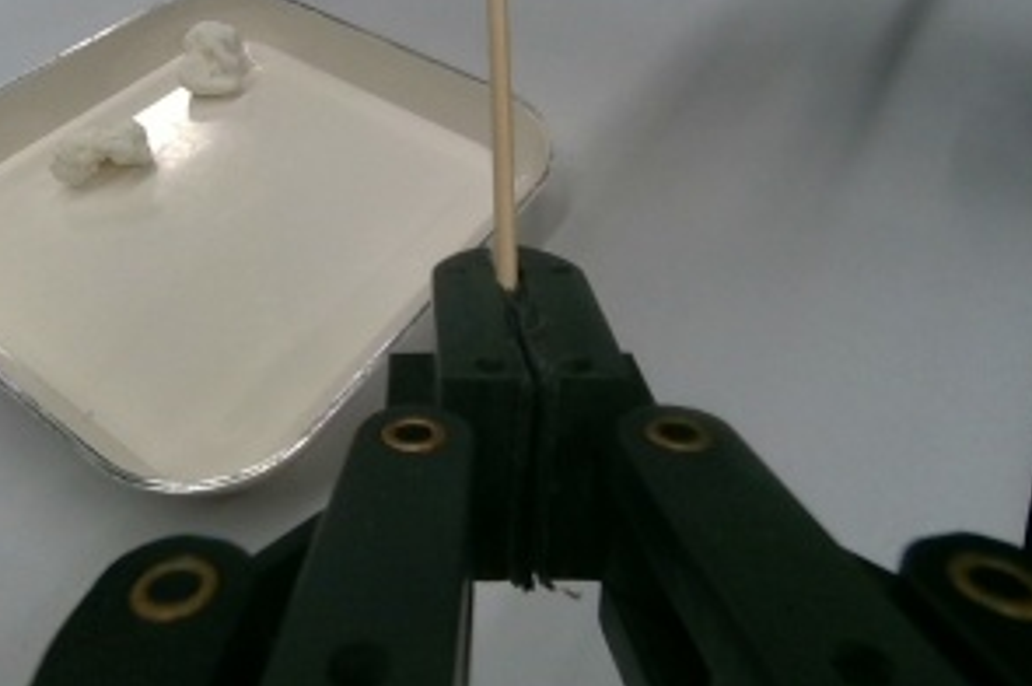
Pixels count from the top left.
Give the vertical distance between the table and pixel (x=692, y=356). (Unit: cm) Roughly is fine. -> 0 cm
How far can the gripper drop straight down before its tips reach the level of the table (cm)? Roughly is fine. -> 7 cm
